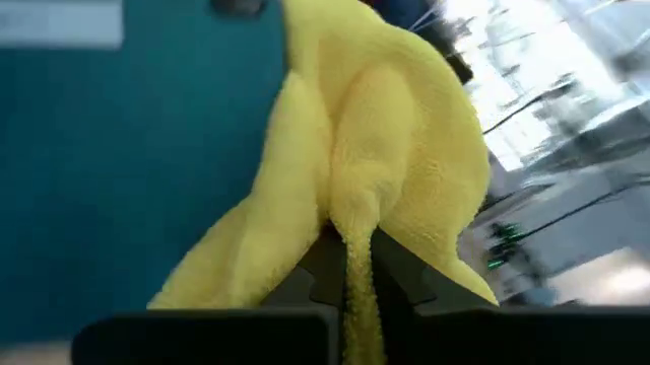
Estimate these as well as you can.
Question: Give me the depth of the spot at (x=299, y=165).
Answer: The spot at (x=299, y=165) lies at roughly 0.093 m from the camera.

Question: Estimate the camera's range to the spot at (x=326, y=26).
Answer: The z-distance from the camera to the spot at (x=326, y=26) is 0.103 m.

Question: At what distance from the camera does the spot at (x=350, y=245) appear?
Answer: Relative to the camera, the spot at (x=350, y=245) sits at a depth of 0.087 m.

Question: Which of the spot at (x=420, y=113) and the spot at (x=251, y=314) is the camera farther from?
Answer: Looking at the spot at (x=420, y=113) and the spot at (x=251, y=314), the one further back is the spot at (x=420, y=113).

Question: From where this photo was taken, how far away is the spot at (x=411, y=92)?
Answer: From where the picture was taken, the spot at (x=411, y=92) is about 0.104 m away.

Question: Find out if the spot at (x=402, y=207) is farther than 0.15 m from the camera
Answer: no

